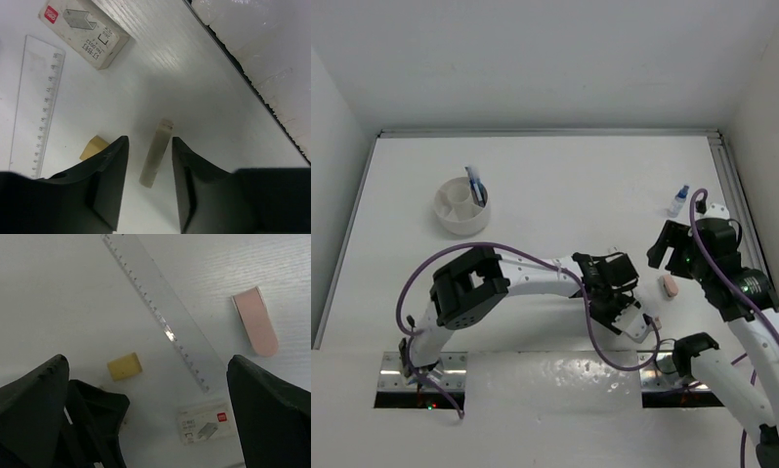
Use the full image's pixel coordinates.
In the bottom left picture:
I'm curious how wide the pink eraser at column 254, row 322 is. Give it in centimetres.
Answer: 2.4
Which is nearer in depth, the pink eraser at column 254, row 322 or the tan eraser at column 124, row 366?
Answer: pink eraser
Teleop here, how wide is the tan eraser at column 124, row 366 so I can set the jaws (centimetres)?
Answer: 2.3
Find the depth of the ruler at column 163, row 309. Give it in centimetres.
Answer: 33.9
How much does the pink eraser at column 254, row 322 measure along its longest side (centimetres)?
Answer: 6.3
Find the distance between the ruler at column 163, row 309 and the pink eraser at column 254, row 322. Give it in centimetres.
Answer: 9.7
